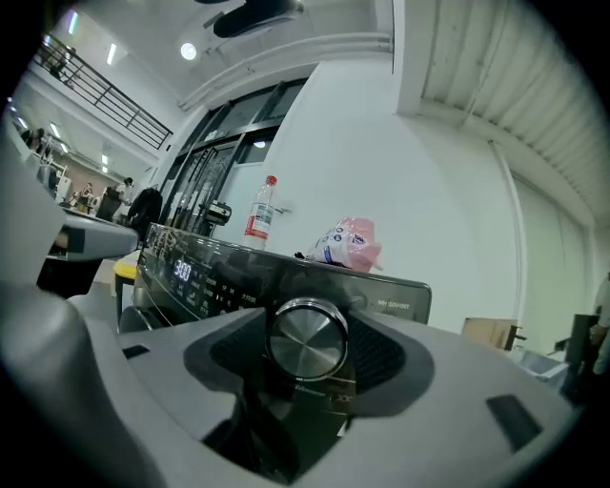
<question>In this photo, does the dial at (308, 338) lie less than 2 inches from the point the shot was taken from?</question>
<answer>No.</answer>
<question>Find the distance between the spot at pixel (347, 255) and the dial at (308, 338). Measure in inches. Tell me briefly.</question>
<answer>Best guess: 11.0 inches.</answer>
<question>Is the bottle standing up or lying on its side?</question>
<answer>Standing upright</answer>
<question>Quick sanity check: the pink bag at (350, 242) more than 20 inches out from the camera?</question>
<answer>No.</answer>
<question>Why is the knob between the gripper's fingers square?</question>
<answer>It isn't square; it's round.</answer>
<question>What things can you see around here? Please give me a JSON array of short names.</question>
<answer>["gripper", "control panel", "knob", "bottle", "pink and white plastic package", "cardboard box", "windows", "railing", "ceiling lights"]</answer>
